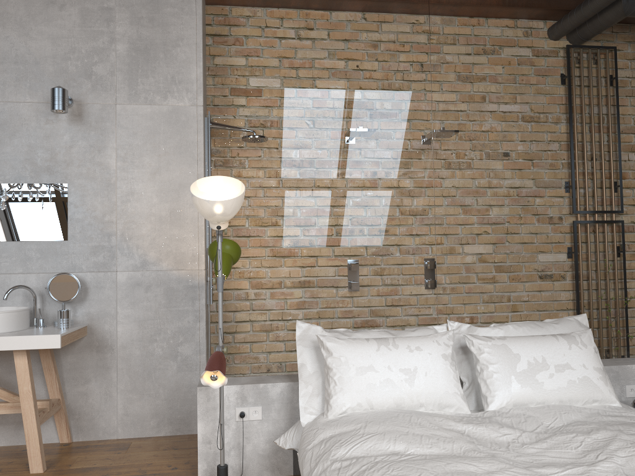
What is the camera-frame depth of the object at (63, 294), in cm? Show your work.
Edge pixels: (70, 273), (55, 326)
Real size across the line of sight ≈ 35.5 cm
Size in pixels = sqrt((70 - 55)^2 + (326 - 273)^2) = 55 px
Focal length ≈ 550 px
Distance from the camera = focal length * real size / size in pixels = 550 * 35.5 / 55 = 355.0 cm
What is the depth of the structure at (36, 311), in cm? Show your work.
Edge pixels: (6, 292), (46, 326)
Real size across the line of sight ≈ 33.3 cm
Size in pixels = sqrt((46 - 6)^2 + (326 - 292)^2) = 52 px
Distance from the camera = focal length * real size / size in pixels = 550 * 33.3 / 52 = 352.2 cm
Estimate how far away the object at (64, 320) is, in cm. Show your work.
Edge pixels: (63, 309), (63, 329)
Real size across the line of sight ≈ 12.0 cm
Size in pixels = 329 - 309 = 20 px
Distance from the camera = focal length * real size / size in pixels = 550 * 12.0 / 20 = 330.0 cm
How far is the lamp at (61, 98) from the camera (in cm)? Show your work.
Edge pixels: (60, 86), (60, 113)
Real size across the line of sight ≈ 17.6 cm
Size in pixels = 113 - 86 = 27 px
Distance from the camera = focal length * real size / size in pixels = 550 * 17.6 / 27 = 358.5 cm
